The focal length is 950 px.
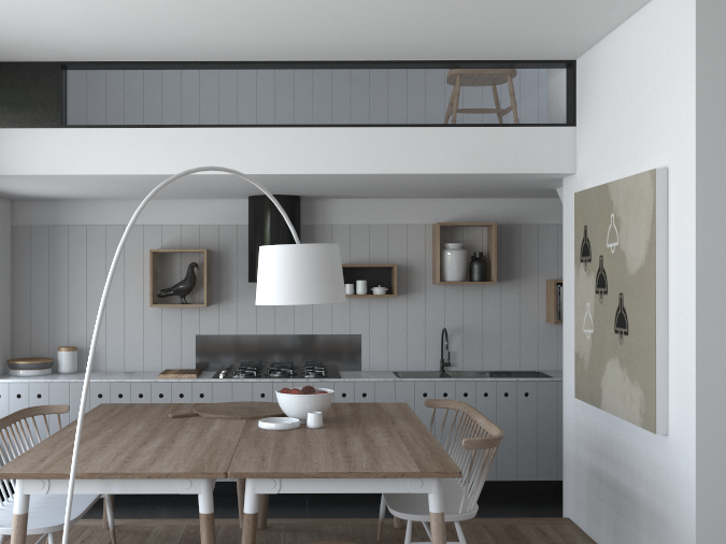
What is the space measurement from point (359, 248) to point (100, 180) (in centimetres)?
240

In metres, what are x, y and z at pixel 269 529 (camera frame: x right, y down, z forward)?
(-0.56, 1.55, 5.70)

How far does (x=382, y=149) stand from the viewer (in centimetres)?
584

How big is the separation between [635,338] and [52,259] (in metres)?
4.81

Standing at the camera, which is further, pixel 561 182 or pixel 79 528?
pixel 561 182

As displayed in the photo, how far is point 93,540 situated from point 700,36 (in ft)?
13.6

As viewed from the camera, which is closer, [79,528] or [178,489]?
[178,489]

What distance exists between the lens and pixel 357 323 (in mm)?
7731

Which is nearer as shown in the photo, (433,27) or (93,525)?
(433,27)

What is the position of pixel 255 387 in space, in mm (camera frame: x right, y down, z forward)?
(-808, 870, 7109)

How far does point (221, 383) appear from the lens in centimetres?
709

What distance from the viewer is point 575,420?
19.4 ft

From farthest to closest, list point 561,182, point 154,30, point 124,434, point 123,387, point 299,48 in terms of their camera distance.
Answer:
point 123,387, point 561,182, point 299,48, point 154,30, point 124,434

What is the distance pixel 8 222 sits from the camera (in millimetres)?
7465

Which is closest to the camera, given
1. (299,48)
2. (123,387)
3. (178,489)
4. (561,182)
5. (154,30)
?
(178,489)

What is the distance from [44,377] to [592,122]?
4391 millimetres

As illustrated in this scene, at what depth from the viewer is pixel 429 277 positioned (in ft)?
25.5

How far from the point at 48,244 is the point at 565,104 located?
4.19 m

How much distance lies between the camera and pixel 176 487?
3.80 m

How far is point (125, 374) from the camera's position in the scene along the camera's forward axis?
291 inches

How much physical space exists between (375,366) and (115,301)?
2.18 meters

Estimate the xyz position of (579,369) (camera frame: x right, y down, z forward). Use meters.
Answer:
(1.26, 0.57, 5.65)

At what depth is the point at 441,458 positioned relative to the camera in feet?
13.4
